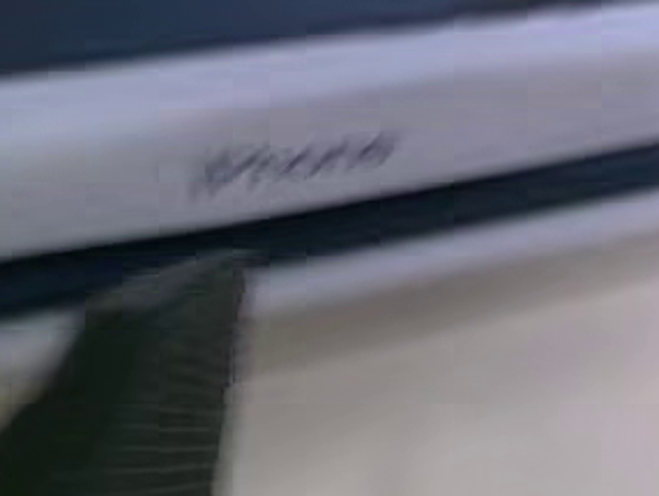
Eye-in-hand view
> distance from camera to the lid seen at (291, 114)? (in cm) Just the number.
11.8
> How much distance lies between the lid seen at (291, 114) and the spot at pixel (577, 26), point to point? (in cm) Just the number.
4.5
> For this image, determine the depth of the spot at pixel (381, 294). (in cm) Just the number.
14.6
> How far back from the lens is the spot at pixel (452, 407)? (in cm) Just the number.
14.3
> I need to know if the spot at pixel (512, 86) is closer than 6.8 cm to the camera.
No
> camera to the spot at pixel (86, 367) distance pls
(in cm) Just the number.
7.3
